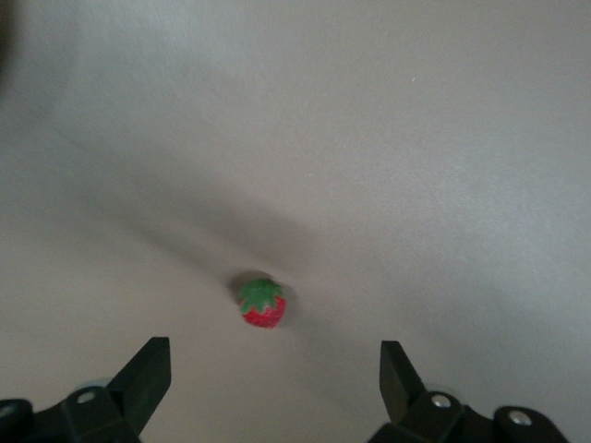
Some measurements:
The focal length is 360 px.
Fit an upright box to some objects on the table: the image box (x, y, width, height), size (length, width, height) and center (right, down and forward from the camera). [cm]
1. red toy strawberry: [239, 278, 46, 51]; [2.9, 2.8, 2.2]; [-2.1, 5.3, 23.9] cm

